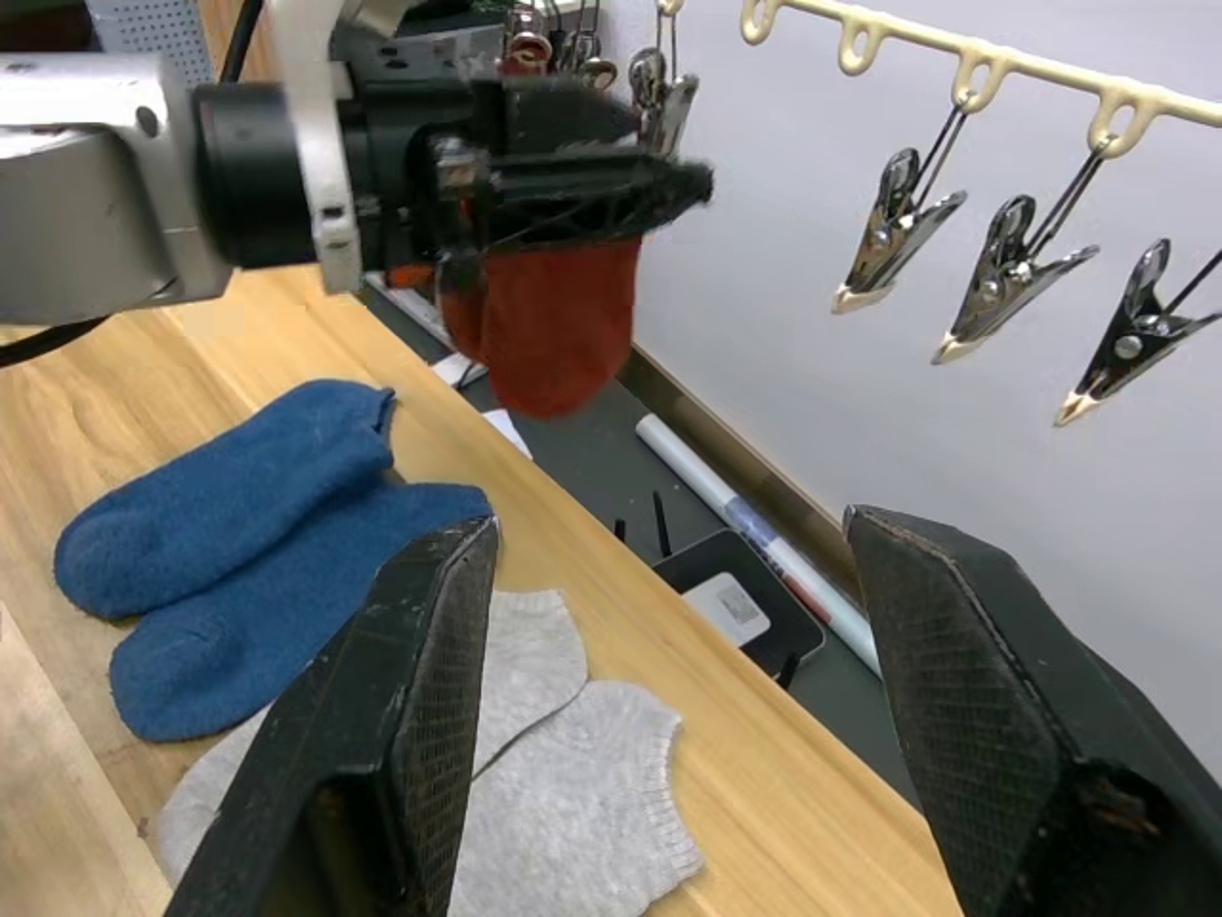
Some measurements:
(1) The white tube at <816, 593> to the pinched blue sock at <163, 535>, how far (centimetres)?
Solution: roughly 96.1 centimetres
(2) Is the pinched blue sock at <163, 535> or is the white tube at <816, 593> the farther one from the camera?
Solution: the white tube
